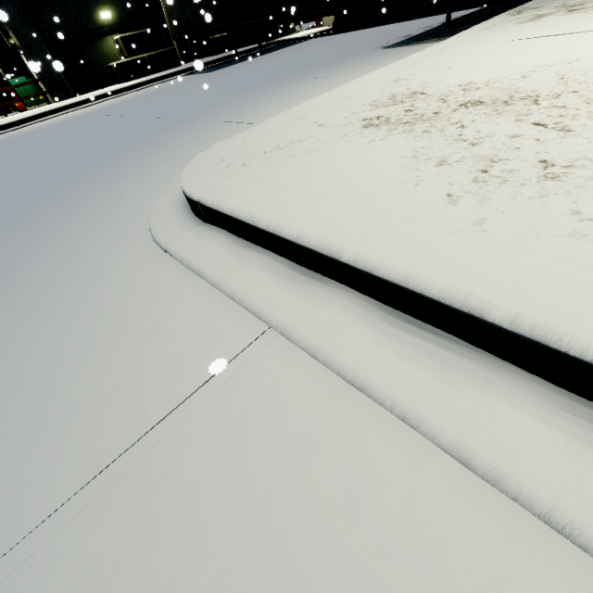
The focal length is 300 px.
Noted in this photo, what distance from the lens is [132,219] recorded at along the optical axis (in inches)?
117

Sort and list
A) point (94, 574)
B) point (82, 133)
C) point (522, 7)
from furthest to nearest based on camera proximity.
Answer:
point (82, 133) > point (522, 7) > point (94, 574)

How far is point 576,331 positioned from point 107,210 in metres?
3.93

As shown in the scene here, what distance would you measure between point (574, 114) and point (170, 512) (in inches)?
130

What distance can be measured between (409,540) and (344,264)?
1044 millimetres

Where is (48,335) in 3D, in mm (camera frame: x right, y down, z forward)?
(-1562, 248, 1869)

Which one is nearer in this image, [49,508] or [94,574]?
[94,574]

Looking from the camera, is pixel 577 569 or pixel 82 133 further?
pixel 82 133

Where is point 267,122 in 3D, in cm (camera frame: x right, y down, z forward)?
(-34, -204, 348)

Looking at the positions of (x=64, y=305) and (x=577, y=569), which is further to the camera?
(x=64, y=305)

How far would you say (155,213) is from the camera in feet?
9.11

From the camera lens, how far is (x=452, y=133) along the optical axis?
7.39 feet

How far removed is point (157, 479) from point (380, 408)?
0.87 metres

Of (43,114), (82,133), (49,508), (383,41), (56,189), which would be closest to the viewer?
(49,508)

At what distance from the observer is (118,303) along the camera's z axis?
1.98 metres

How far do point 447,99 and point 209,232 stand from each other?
2.63 metres

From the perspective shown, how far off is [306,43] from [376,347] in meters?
19.9

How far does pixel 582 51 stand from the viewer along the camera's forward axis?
10.4 feet

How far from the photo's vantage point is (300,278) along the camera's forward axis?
1.67 m

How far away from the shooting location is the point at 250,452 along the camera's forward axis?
110cm

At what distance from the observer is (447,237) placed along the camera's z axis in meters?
1.33

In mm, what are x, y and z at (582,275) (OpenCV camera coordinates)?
(986, -72, 1022)

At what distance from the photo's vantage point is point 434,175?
72.2 inches
